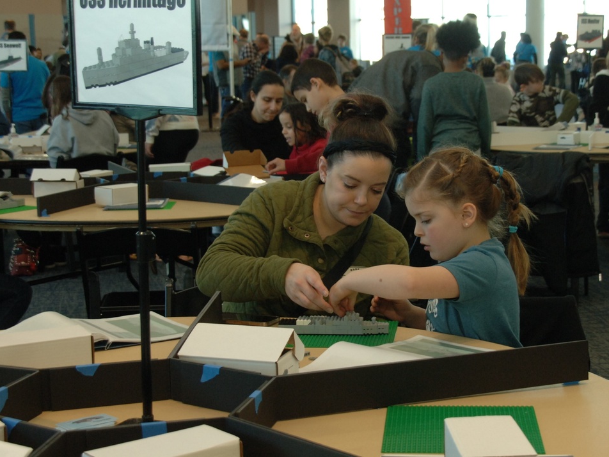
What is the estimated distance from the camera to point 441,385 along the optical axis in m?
1.22

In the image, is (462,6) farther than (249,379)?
Yes

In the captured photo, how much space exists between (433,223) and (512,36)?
17.8 meters

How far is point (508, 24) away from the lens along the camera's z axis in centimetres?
1821

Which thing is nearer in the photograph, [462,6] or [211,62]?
[211,62]

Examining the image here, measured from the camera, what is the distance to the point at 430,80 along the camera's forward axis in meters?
4.02

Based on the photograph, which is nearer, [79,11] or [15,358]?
[79,11]

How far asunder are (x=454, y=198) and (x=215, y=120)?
39.4 feet

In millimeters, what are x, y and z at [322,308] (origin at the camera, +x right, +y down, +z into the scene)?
(41, 179, 1606)

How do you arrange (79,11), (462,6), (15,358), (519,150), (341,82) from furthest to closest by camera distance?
(462,6) → (341,82) → (519,150) → (15,358) → (79,11)

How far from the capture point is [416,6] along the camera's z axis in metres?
19.3

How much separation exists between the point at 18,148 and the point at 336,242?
3962mm

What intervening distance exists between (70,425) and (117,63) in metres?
0.56

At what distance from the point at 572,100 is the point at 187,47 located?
244 inches

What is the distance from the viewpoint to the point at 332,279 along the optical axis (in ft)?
6.32

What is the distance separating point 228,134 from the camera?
16.0 feet

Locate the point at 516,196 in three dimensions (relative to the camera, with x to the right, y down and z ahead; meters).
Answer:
(0.53, -0.08, 1.79)

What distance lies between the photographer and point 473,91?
400 cm

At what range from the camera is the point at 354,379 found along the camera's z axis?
1.17 metres

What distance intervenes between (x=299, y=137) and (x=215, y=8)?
239cm

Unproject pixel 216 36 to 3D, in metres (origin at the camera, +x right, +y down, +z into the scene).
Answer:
(-0.74, -1.60, 6.01)

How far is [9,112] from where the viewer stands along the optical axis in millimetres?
7947

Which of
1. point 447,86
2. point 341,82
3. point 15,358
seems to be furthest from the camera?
point 341,82
